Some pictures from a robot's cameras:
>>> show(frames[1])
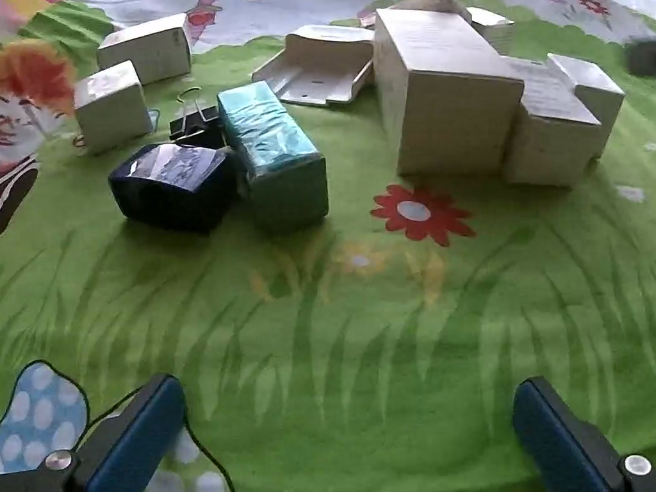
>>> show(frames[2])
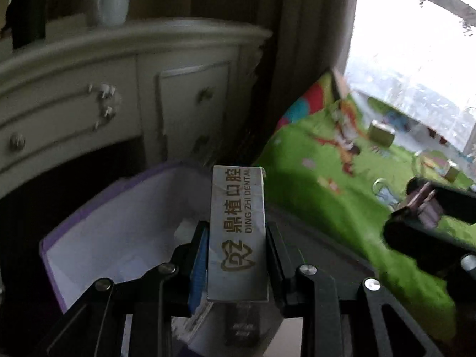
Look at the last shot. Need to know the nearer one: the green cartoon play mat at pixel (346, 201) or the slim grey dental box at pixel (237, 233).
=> The slim grey dental box.
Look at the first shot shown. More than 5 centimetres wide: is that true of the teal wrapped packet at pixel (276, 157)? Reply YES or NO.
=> NO.
